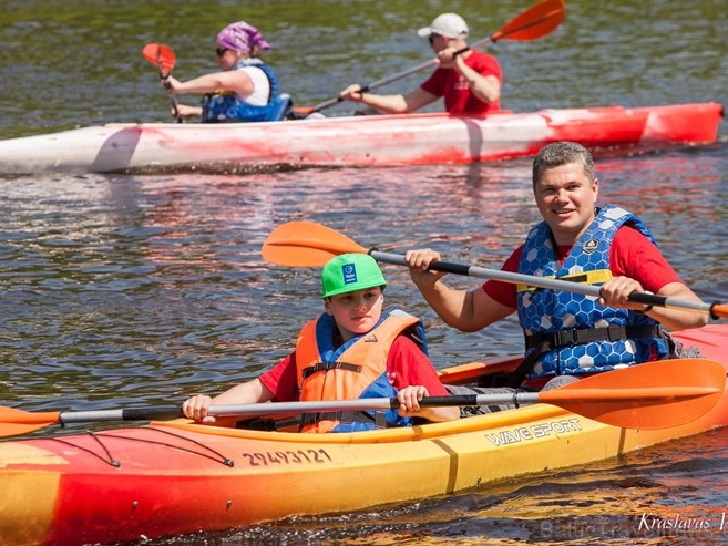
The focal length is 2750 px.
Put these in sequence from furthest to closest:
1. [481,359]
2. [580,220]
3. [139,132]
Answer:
[139,132]
[481,359]
[580,220]

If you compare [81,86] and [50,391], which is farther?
[81,86]

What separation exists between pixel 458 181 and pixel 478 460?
38.4 ft

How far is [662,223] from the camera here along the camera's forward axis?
750 inches

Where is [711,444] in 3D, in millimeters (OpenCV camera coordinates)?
(1462, 722, 11545)

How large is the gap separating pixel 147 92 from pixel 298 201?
8456 mm

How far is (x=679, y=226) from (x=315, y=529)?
369 inches

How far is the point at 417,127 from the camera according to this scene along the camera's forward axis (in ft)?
75.2

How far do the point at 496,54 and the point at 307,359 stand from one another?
2192 centimetres

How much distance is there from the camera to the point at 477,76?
21.9 meters

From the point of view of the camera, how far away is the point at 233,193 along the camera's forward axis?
21.2 metres

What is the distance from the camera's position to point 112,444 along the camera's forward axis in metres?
9.46

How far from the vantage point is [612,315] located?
1079 centimetres

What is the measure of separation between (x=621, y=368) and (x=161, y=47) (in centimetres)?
1200

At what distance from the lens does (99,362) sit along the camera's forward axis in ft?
44.3

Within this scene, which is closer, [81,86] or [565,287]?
[565,287]

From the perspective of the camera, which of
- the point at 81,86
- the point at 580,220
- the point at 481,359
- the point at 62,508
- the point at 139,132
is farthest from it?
the point at 81,86

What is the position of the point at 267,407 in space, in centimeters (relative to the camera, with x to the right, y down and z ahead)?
(-35, 48, 990)

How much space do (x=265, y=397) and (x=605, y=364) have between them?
1.35 metres

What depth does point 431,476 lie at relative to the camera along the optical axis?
10.2 meters

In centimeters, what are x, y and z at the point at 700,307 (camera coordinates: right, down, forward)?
(122, 12, 999)

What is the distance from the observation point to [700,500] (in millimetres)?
10367

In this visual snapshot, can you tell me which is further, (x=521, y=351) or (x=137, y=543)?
(x=521, y=351)
